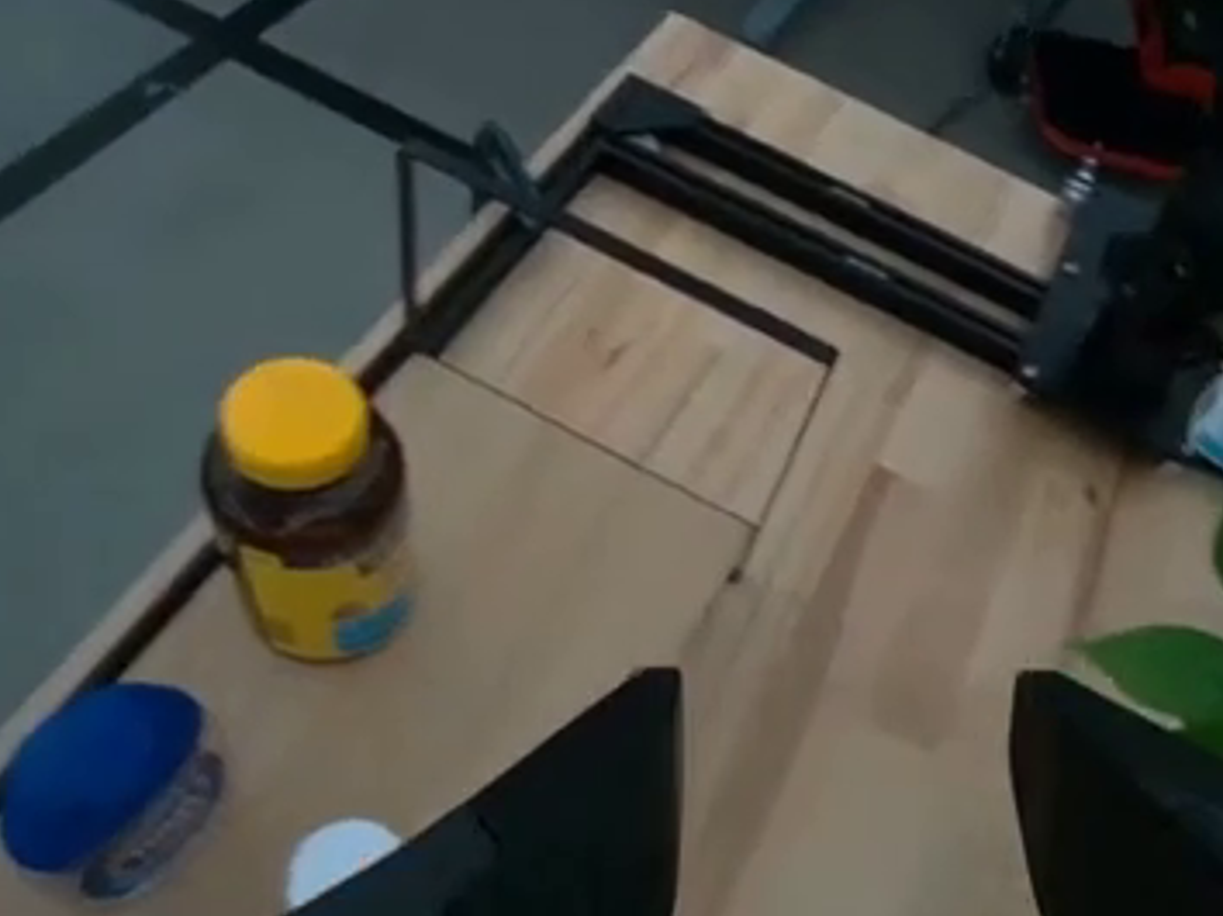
**If this image were displayed mirrored, would the blue cap at (105, 751) show up on the left or right half?**
Right

**Which half of the picture (left or right) would you mask so that the blue cap at (105, 751) stays visible?**
Right

